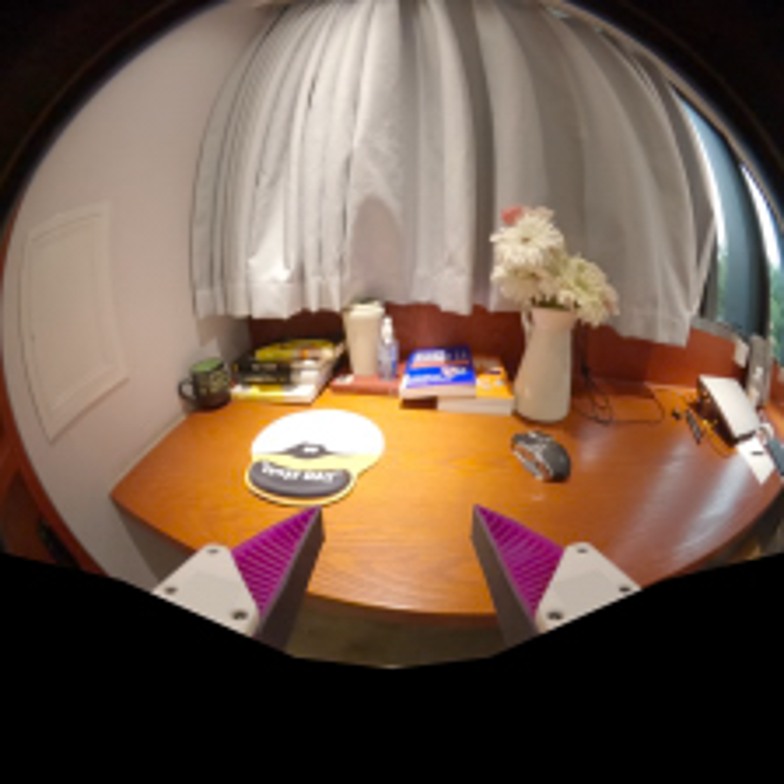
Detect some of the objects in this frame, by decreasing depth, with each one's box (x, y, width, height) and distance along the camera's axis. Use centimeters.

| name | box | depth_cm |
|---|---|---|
| book | [252, 340, 91, 24] | 69.5 |
| book | [329, 374, 70, 22] | 67.5 |
| book | [399, 346, 77, 53] | 63.5 |
| clear plastic bottle | [378, 315, 21, 63] | 63.1 |
| book | [438, 354, 76, 62] | 62.7 |
| black cable | [574, 326, 94, 98] | 61.3 |
| dark mug | [178, 357, 53, 53] | 58.5 |
| white flower vase | [514, 308, 64, 116] | 51.9 |
| mouse pad | [245, 410, 140, 94] | 47.3 |
| computer mouse | [511, 430, 59, 53] | 41.1 |

